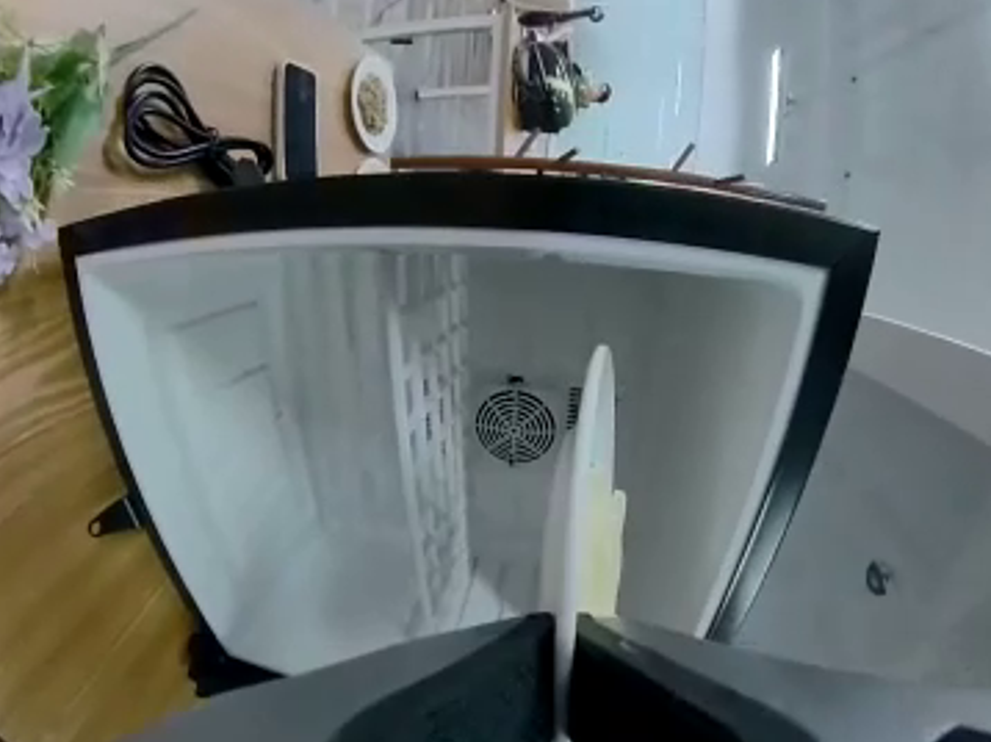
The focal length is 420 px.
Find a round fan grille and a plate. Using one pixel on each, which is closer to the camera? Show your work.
Round fan grille: at (516, 424), depth ≈ 40.9 cm
Plate: at (372, 67), depth ≈ 50.1 cm
Comparison: 40.9 < 50.1
Closer: round fan grille
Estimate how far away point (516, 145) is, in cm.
158.3
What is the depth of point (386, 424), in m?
0.43
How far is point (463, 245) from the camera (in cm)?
15.4
